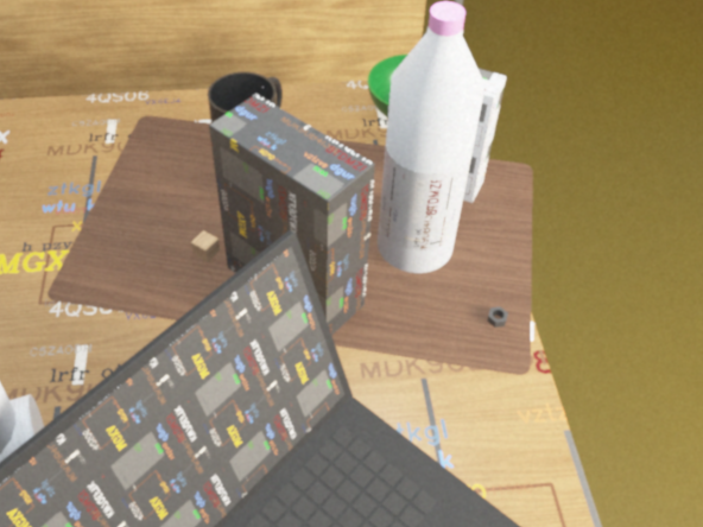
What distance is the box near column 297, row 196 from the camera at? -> Estimated at 0.703m.
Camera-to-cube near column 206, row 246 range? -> It's about 0.886m away.
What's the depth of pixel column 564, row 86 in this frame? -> Maybe 2.428m.
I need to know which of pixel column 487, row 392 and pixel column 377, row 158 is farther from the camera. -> Pixel column 377, row 158 is farther.
